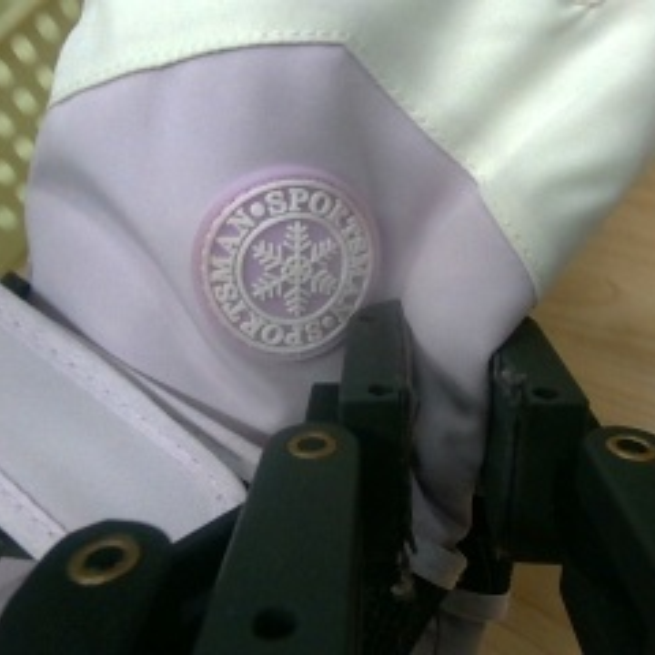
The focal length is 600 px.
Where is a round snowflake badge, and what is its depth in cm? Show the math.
Position in the image: (285, 268)
Edges: (226, 323), (349, 200)
Span in pixels = √((349 - 226)² + (323 - 200)²) = 174 px
Actual span ≈ 2.5 cm
Distance from the camera = focal length × actual span / span in pixels = 600 × 2.5 / 174 = 8.6 cm
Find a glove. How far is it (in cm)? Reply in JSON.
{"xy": [413, 83], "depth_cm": 8.0}
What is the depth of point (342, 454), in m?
0.07
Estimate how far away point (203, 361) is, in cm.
8.6
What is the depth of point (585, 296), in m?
0.22
